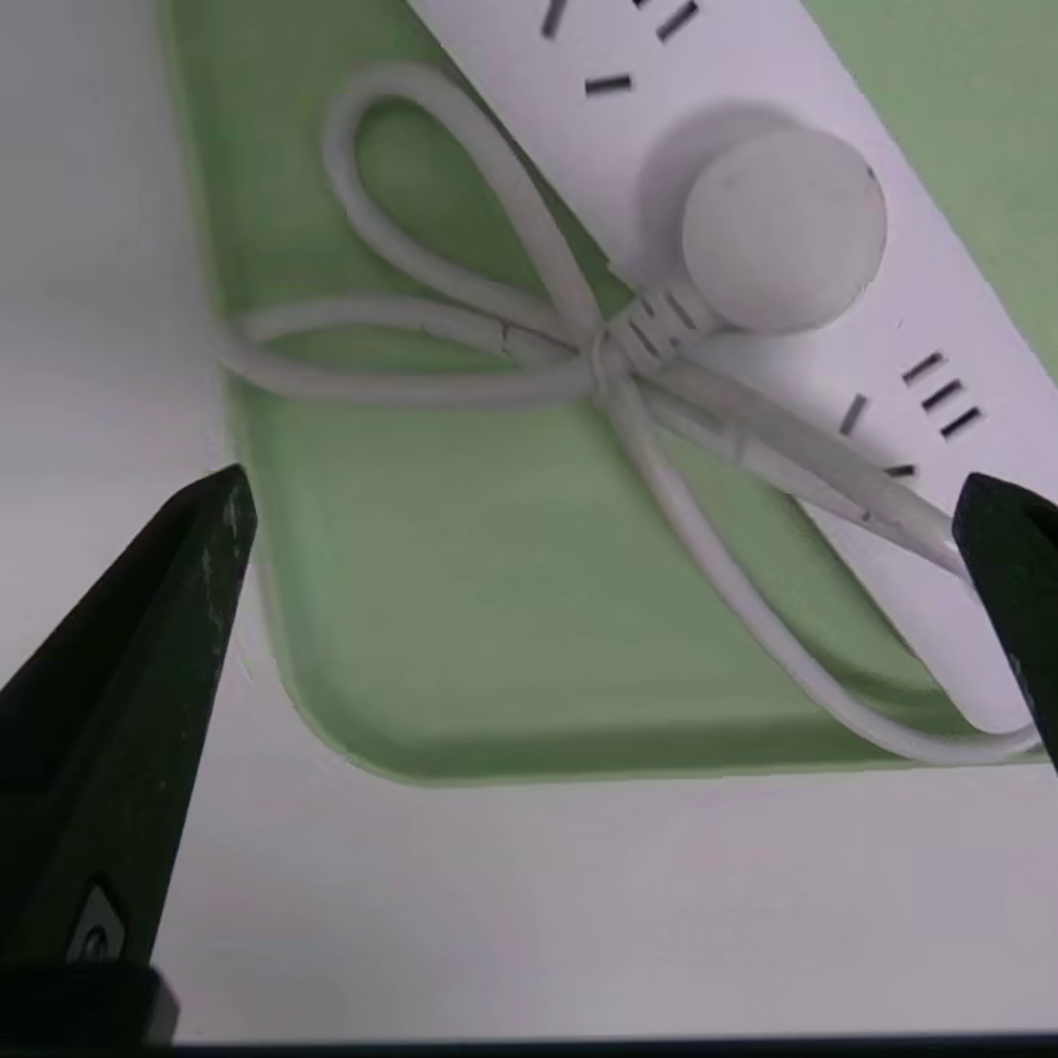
The width across the round white plug seen at (782, 228) works out to 3.1 cm.
From where the picture was taken, the round white plug seen at (782, 228) is about 14.4 cm away.
